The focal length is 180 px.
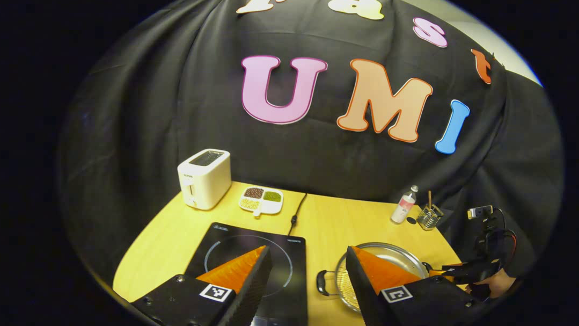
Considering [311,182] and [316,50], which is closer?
[316,50]

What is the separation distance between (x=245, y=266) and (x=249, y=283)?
24mm

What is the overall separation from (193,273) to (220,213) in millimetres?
290

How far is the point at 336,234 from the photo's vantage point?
504 millimetres

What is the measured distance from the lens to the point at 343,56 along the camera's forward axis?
49.5 cm

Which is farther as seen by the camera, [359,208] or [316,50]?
[359,208]

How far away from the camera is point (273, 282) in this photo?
0.28 metres

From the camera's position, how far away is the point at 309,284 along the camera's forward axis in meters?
0.31

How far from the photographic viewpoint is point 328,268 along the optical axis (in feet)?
1.20

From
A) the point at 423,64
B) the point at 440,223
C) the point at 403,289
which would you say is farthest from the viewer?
the point at 440,223

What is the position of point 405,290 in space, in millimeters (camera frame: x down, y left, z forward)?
(76, -59, 49)

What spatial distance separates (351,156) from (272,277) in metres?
0.55

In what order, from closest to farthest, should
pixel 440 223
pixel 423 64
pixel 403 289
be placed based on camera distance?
pixel 403 289 → pixel 423 64 → pixel 440 223

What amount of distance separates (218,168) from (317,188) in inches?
16.65

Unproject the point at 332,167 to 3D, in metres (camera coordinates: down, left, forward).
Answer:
(0.021, -0.176, 0.680)

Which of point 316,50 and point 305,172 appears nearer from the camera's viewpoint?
point 316,50

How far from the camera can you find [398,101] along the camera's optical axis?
514 millimetres

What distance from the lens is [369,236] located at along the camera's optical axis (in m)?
0.50

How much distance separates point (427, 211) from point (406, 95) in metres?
0.55

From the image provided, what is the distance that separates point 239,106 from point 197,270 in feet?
2.05

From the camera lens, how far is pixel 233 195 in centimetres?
64.6

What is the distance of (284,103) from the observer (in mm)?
601

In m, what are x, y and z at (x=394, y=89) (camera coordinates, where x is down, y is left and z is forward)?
(-0.326, -0.381, 0.503)
